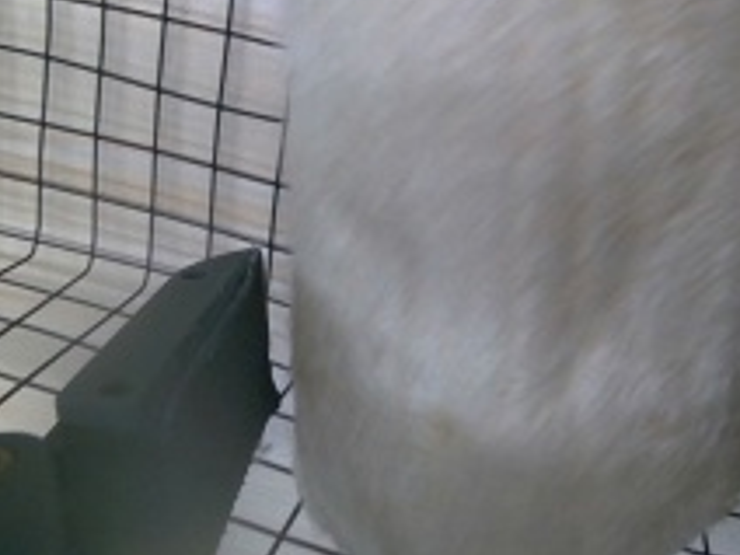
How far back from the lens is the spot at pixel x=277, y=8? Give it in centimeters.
Close to 14.1 centimeters.

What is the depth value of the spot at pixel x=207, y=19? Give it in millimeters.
Roughly 146 millimeters from the viewpoint.

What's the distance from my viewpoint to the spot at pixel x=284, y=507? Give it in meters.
Around 0.180 meters.

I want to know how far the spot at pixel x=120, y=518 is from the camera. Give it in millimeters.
70 millimeters from the camera.

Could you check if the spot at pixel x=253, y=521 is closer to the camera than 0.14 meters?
No

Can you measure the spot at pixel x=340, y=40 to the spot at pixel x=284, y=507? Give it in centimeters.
I get 13.3 centimeters.

